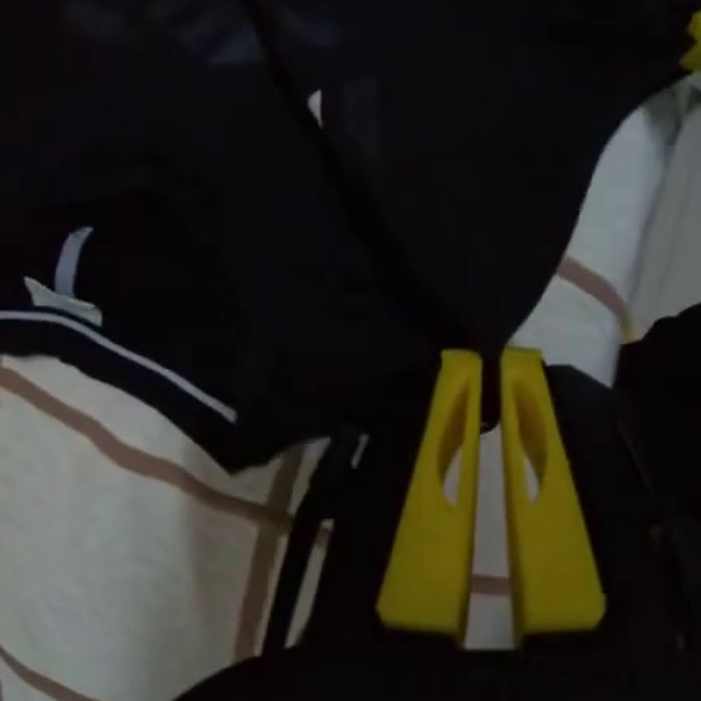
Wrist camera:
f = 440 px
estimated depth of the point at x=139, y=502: 9.4 inches
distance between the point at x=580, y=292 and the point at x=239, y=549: 9.5 inches
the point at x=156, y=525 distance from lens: 9.3 inches
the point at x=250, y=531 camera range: 9.1 inches
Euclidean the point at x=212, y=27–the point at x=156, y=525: 11.5 inches
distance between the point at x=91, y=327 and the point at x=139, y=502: 4.0 inches
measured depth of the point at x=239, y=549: 9.1 inches
